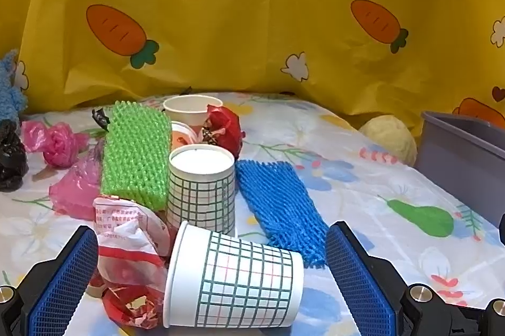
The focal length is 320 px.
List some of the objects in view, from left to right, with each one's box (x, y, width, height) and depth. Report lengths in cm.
1. pink plastic bag: [22, 120, 67, 48], 37.2 cm
2. pink plastic bag: [48, 143, 54, 78], 29.8 cm
3. red white plastic wrapper: [95, 197, 75, 132], 17.4 cm
4. green mesh sponge: [101, 102, 70, 109], 27.4 cm
5. red crumpled wrapper: [102, 286, 62, 44], 17.1 cm
6. checkered paper cup: [163, 222, 141, 107], 16.7 cm
7. checkered paper cup: [167, 144, 68, 91], 23.6 cm
8. red crumpled wrapper: [206, 105, 39, 54], 30.9 cm
9. blue mesh sponge: [236, 160, 92, 108], 30.1 cm

